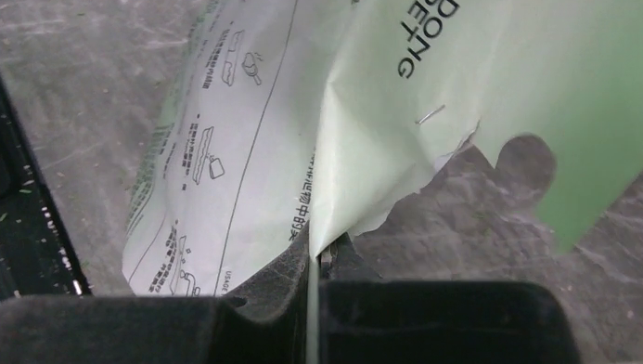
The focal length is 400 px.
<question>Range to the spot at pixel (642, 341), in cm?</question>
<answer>27.3 centimeters</answer>
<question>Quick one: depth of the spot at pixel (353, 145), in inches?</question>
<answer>4.8 inches</answer>
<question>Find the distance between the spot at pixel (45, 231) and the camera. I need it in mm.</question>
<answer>322 millimeters</answer>
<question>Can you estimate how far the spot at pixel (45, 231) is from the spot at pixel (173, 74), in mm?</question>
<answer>158 millimeters</answer>
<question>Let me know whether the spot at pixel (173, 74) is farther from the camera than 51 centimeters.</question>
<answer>no</answer>
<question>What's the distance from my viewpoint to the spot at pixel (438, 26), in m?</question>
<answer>0.140 meters</answer>
